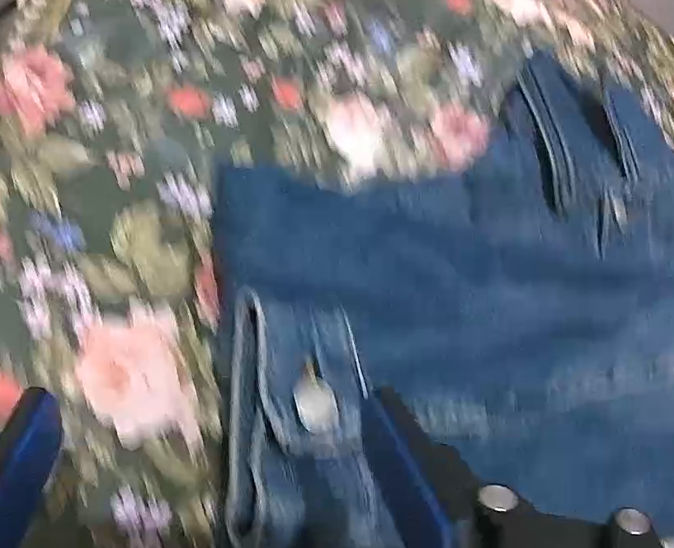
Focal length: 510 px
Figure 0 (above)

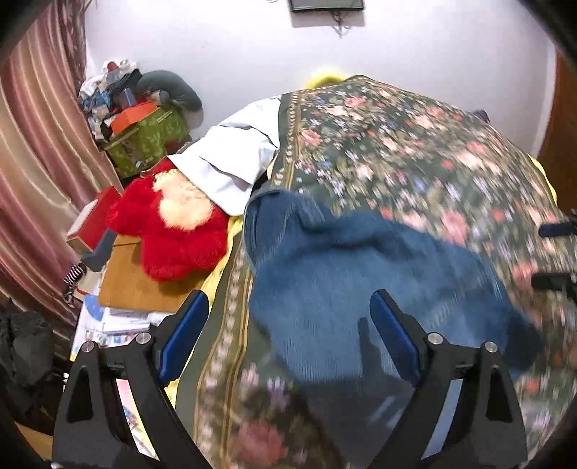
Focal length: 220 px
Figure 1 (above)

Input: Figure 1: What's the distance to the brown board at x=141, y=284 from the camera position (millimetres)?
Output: 374
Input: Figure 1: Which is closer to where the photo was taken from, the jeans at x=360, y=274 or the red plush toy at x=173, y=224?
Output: jeans
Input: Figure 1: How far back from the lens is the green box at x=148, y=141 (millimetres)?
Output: 1000
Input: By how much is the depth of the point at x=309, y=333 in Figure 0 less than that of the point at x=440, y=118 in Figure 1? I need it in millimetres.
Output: 263
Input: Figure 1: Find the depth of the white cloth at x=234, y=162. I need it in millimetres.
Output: 438
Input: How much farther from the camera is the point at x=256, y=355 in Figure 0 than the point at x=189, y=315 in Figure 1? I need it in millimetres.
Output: 114
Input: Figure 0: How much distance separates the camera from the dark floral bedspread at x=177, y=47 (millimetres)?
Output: 276
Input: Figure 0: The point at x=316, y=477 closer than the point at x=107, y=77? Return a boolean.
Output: true
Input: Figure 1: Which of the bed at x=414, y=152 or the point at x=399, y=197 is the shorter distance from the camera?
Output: point at x=399, y=197
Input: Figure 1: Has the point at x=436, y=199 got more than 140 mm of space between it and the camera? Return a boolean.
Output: true
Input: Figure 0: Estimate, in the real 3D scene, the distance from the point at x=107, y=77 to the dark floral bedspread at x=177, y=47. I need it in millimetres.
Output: 50
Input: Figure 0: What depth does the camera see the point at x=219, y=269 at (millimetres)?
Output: 227
